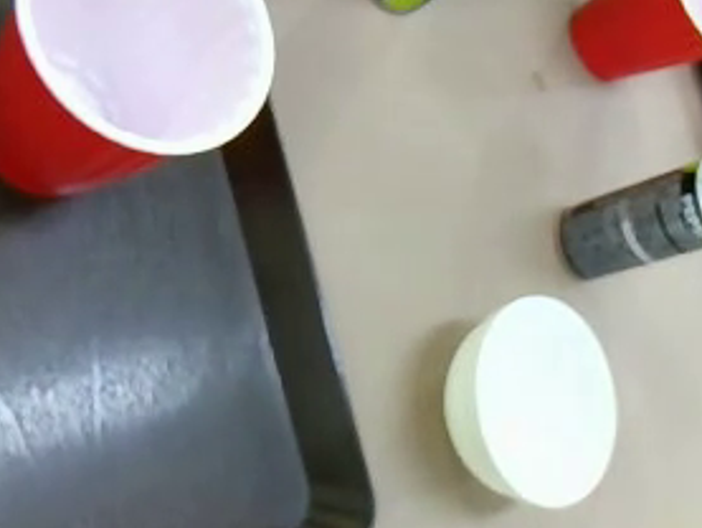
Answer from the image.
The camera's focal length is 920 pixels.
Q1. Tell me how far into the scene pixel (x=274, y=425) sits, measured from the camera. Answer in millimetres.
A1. About 439 mm.

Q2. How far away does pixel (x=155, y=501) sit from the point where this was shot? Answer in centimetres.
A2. About 39.4 cm.

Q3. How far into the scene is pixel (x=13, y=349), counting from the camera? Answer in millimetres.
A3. About 367 mm.

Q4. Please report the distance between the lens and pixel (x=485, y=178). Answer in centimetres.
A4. About 58.4 cm.

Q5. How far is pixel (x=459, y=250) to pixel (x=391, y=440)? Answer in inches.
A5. About 5.4 in.

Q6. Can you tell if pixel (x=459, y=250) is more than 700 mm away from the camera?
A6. No.

